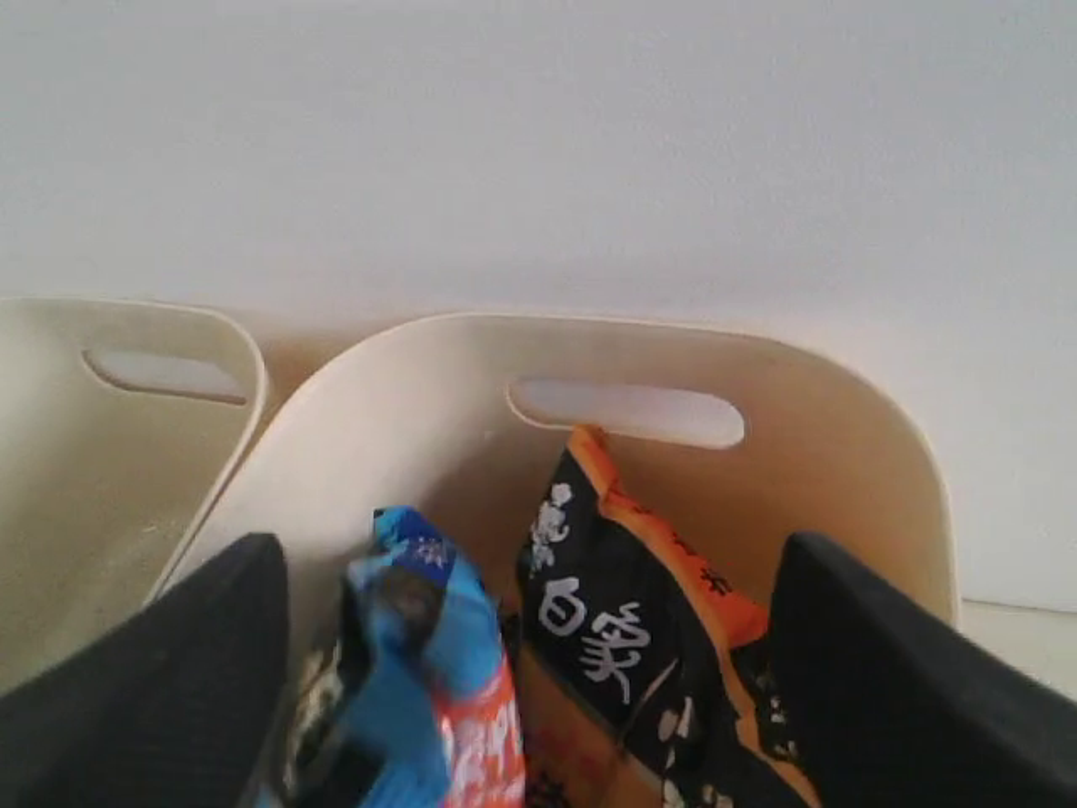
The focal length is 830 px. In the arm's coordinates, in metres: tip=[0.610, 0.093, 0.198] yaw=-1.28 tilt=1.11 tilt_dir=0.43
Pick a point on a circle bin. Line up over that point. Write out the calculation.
Circle bin: at (409, 419)
Spot straight below the gripper: (624, 768)
Error right in the picture ~ -0.059 m
Error up in the picture ~ 0.105 m
Picture right, in the arm's axes = (cos(yaw), sin(yaw)) = (cos(-1.28), sin(-1.28)) = (0.287, -0.958)
Picture up, in the arm's axes = (-sin(yaw), cos(yaw)) = (0.958, 0.287)
Move = error right * picture right + error up * picture up = -0.059 * (0.287, -0.958) + 0.105 * (0.958, 0.287) = (0.084, 0.087) m
New position = tip + move = (0.610, 0.093) + (0.084, 0.087) = (0.694, 0.180) m
Distance to move = sqrt(0.084**2 + 0.087**2) = 0.121 m
Lined up already (within 0.02 m)? 0.121 >= 0.02, so no
